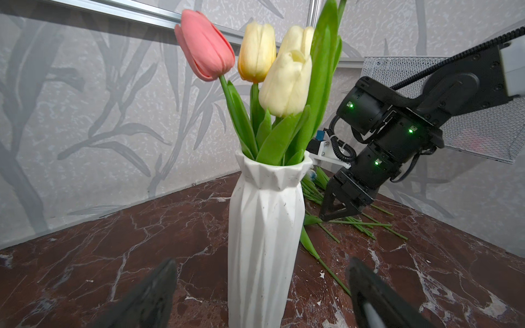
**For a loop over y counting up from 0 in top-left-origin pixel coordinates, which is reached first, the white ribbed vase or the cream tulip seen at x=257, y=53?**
the cream tulip

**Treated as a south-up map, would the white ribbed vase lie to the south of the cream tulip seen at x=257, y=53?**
no

